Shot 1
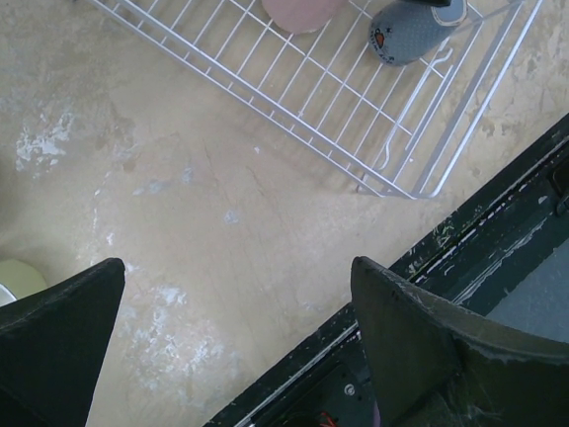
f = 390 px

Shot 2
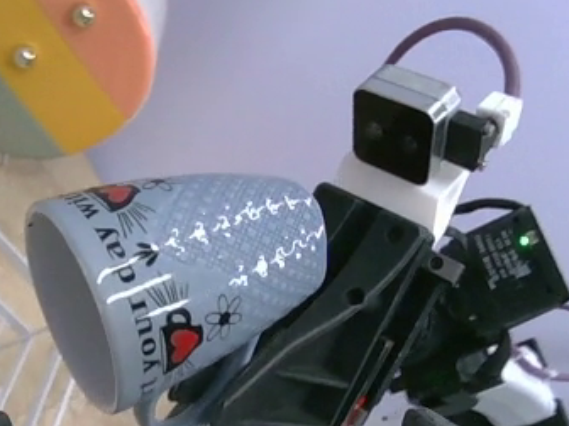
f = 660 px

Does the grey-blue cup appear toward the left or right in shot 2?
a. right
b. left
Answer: b. left
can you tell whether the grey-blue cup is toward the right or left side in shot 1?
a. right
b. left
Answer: a. right
